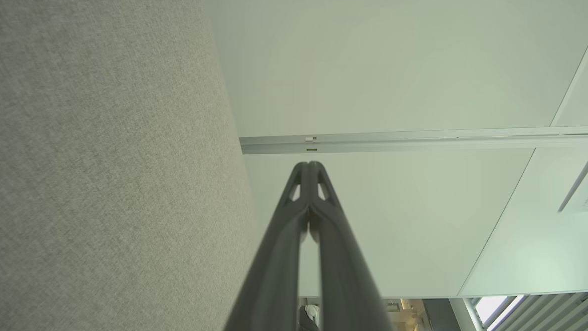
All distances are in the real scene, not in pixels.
### What's the length of the vector from the spot at pixel column 246, row 199 to the spot at pixel column 159, row 34?
31 cm

### Taking 120 cm as the threshold, is the spot at pixel column 246, row 199 beyond it from the camera? Write 1 for yes and 0 for no.
0

### What is the depth value of the spot at pixel column 159, row 34?
22 cm

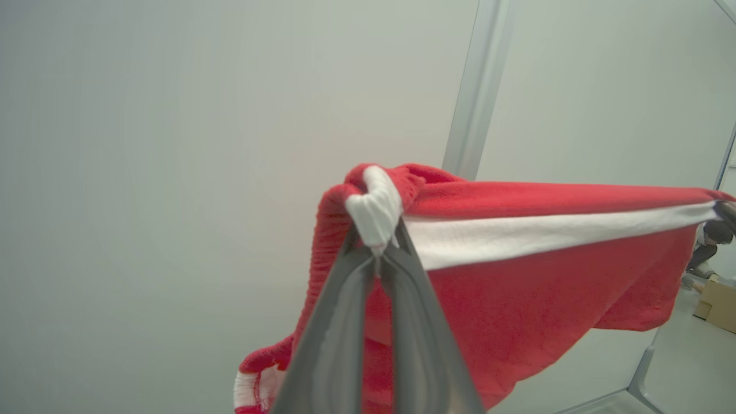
### What's the length of the vector from the spot at pixel column 469, row 42 to the spot at pixel column 278, row 196?
32 cm

### Taking 10 cm as the threshold, is the spot at pixel column 263, row 167 beyond it from the camera? Write 1 for yes and 0 for no.
1

### What is the depth value of the spot at pixel column 469, row 42?
37 cm

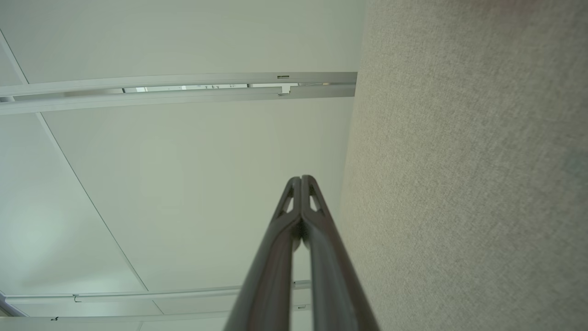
### What's the length of the vector from the spot at pixel column 200, row 293 to the spot at pixel column 367, row 90?
132 cm

### Taking 9.8 cm as the threshold, is the spot at pixel column 463, row 187 beyond it from the camera? Write 1 for yes and 0 for no.
1

### What is the depth value of the spot at pixel column 73, row 307?
121 cm

